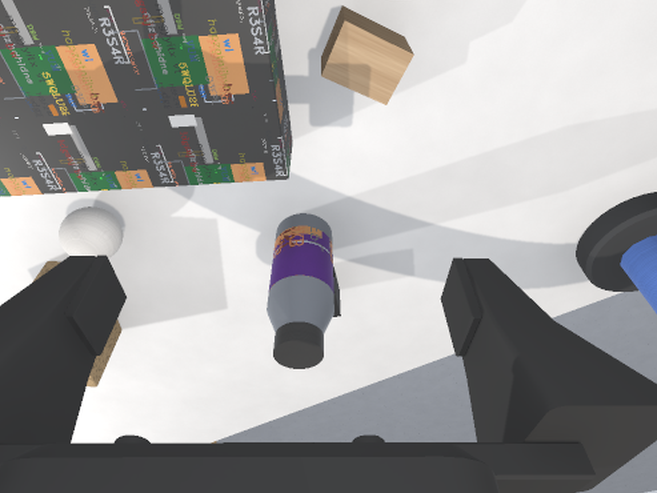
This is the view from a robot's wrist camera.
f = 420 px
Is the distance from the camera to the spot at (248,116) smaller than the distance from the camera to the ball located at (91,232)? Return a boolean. true
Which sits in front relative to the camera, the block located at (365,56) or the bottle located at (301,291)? the block
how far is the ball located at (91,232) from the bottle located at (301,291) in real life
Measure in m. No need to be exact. 0.15 m
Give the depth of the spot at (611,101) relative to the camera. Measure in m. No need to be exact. 0.26 m
